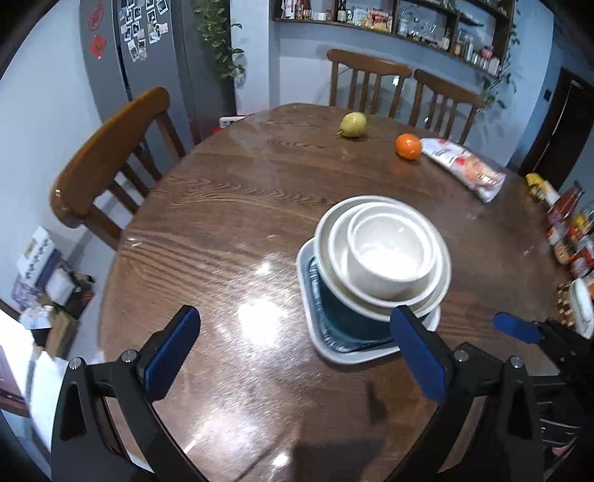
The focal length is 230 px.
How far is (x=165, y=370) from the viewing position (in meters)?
0.069

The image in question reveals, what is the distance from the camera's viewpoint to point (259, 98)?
119.4 cm

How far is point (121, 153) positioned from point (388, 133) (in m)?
0.621

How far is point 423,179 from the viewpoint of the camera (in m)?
0.395

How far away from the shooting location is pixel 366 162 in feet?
1.346

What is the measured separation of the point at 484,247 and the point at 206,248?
44.5cm

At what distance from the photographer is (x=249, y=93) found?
116.8 cm

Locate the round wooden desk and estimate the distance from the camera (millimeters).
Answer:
(222, 207), 324 millimeters

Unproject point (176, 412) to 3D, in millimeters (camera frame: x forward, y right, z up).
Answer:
(159, -124, -175)

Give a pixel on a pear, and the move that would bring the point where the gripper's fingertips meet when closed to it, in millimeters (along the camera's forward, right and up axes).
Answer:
(353,125), offset (299, 117, 285)

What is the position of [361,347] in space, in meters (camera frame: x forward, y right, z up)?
(0.205, 0.064, -0.106)

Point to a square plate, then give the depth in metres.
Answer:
(336, 350), 0.204 metres

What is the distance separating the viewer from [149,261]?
262mm

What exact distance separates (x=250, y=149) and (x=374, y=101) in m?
0.975

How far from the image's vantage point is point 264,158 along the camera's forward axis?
402mm

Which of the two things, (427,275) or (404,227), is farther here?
(404,227)

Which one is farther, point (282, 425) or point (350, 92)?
point (350, 92)

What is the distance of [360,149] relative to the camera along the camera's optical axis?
0.439 m

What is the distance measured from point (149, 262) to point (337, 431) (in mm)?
304

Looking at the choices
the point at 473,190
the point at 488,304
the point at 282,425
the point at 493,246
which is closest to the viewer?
the point at 282,425
